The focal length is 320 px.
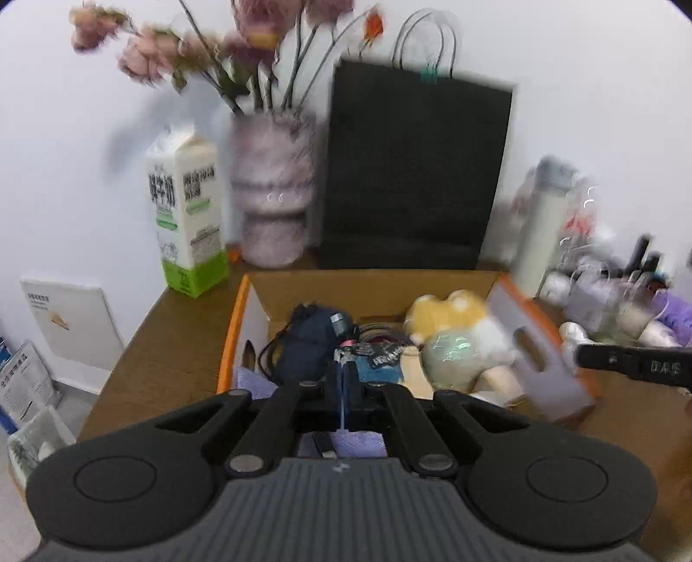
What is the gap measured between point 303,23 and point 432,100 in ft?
0.643

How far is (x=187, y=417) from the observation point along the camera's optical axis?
0.249ft

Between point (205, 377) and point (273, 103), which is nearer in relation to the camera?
point (205, 377)

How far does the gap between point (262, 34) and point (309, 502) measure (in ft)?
1.194

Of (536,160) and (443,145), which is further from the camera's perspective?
(536,160)

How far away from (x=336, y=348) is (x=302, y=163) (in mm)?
267

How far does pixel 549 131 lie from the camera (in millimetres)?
459

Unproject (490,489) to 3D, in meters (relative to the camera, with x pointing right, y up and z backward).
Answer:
(0.027, -0.037, -0.047)

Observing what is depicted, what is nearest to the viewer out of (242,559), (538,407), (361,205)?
(242,559)

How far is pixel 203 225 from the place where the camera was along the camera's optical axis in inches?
15.16

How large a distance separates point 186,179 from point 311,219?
0.749ft

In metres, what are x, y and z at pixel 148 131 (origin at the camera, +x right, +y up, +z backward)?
(-0.363, 0.294, -0.469)

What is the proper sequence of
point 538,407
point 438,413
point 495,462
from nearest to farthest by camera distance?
point 495,462 → point 438,413 → point 538,407

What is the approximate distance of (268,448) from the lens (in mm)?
63

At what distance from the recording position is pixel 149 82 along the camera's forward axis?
0.823 feet

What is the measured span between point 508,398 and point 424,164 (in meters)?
0.316

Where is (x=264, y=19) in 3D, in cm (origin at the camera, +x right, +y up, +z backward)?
(-7.9, 27.1, -23.2)

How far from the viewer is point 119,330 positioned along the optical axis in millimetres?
739

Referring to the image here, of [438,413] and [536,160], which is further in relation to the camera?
[536,160]

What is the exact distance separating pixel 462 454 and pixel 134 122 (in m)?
0.674

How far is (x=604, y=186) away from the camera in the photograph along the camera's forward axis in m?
0.504

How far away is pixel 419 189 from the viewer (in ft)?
1.422

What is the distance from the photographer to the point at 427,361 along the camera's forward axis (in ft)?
1.013
